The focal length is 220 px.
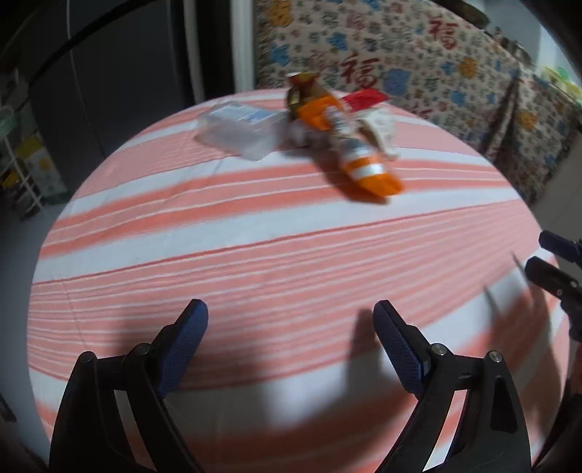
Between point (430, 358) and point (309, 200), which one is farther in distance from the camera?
point (309, 200)

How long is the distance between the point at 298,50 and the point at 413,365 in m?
0.655

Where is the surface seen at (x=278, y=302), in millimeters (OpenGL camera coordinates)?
(-6, -32, -116)

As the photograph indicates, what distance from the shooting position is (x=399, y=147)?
228 mm

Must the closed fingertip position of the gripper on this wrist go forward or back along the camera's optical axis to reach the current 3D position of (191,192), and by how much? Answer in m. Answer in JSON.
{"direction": "forward", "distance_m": 0.033}

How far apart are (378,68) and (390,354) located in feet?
2.219

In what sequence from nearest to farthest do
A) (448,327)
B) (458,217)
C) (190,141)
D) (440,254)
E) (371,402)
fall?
(371,402) < (448,327) < (440,254) < (458,217) < (190,141)

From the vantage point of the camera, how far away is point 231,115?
0.605 feet

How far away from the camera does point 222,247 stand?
0.441 ft

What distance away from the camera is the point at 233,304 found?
0.373 feet

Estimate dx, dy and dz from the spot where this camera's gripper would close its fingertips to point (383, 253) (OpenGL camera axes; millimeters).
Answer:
(61, 27, -8)

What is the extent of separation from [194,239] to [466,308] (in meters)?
0.189

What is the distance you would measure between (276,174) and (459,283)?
6.52 inches

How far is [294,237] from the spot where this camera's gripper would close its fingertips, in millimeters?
39

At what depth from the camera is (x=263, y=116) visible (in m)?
0.182

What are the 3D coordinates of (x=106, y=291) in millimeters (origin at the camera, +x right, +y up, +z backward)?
(-120, -33, -109)

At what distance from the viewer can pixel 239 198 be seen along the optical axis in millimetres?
160

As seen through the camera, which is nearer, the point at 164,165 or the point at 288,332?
the point at 288,332

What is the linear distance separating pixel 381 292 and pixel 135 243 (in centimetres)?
16.5

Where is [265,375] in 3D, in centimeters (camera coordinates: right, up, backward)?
(-1.2, -6.3, -9.3)

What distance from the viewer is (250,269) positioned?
12.7 centimetres

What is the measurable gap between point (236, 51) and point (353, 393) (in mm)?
640

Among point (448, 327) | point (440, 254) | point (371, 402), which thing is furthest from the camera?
point (440, 254)

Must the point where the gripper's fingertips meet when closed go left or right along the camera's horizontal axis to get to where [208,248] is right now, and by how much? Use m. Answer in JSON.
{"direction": "left", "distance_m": 0.050}

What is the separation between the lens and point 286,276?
125 mm

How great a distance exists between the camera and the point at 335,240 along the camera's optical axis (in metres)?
0.142

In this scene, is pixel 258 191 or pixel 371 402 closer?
pixel 371 402
